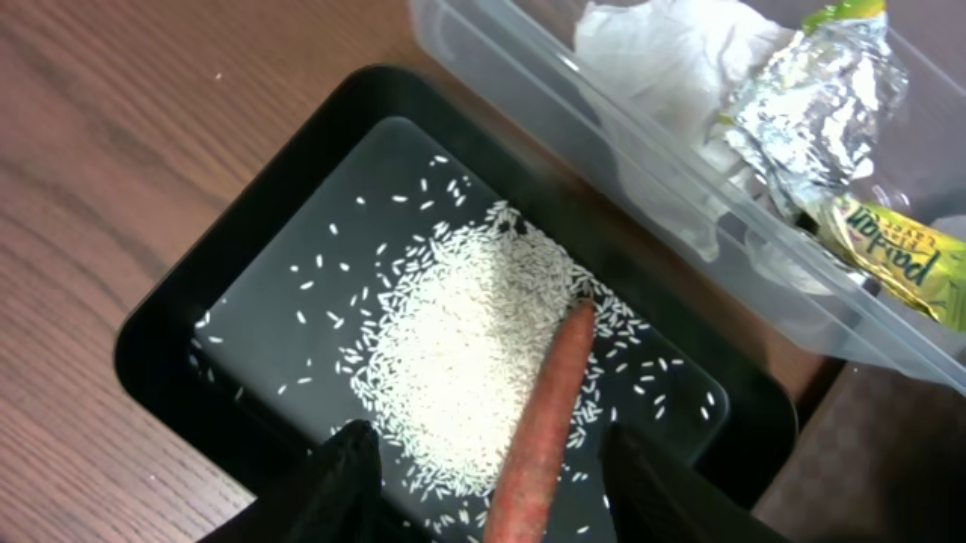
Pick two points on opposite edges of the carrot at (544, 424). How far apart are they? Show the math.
True size ≈ 2.2 cm
Endpoints: (521, 418), (566, 430)
Size in pixels = √((566 - 521)² + (430 - 418)²) = 47 px
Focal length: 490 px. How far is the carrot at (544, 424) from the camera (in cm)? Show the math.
Depth = focal length × true size / size in pixels = 490 × 2.2 / 47 = 22.9 cm
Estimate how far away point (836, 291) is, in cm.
18.1
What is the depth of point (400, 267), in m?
0.254
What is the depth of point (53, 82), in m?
0.246
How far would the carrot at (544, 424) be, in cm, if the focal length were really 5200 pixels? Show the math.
Depth = focal length × true size / size in pixels = 5200 × 2.2 / 47 = 243.4 cm
